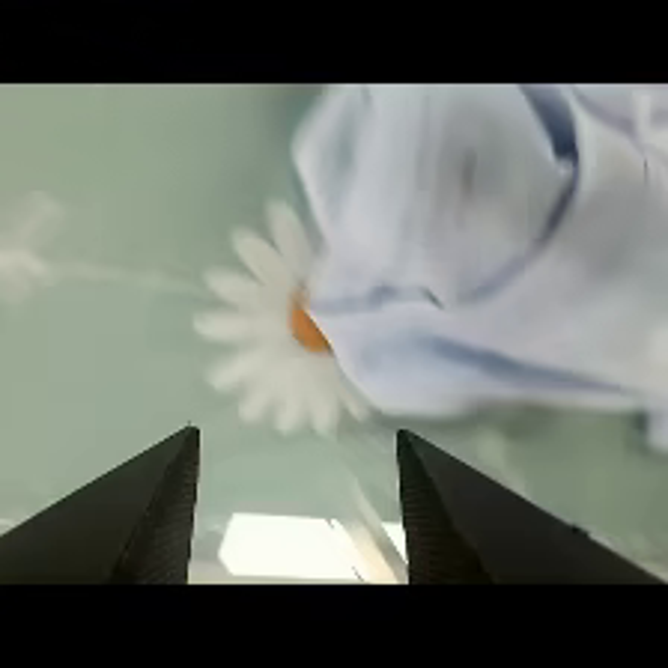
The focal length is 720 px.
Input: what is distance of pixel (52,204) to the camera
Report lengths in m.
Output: Pixel (52,204) has a depth from the camera of 0.286 meters.
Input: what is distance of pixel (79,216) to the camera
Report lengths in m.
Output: Pixel (79,216) has a depth from the camera of 0.290 meters.
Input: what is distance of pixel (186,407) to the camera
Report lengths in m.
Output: Pixel (186,407) has a depth from the camera of 0.320 meters.
